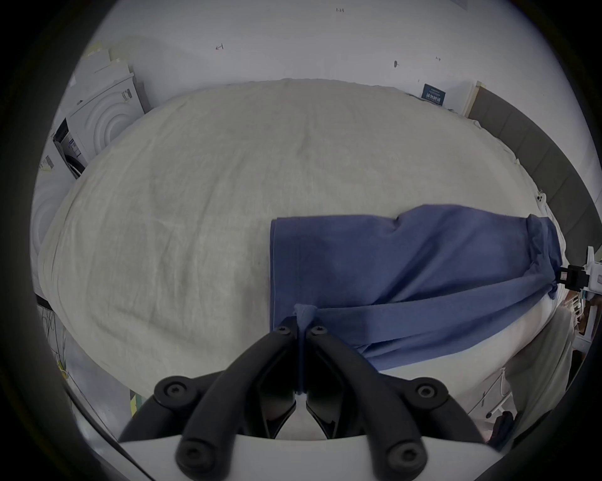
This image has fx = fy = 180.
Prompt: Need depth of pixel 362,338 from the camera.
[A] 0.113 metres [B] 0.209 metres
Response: A

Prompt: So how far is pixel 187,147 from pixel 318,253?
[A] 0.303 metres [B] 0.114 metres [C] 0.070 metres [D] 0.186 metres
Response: A

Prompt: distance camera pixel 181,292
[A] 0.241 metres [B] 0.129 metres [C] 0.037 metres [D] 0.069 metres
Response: B

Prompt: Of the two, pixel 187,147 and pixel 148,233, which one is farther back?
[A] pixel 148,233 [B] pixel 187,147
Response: B

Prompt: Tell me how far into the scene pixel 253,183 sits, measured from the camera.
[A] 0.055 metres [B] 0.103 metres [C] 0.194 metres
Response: C

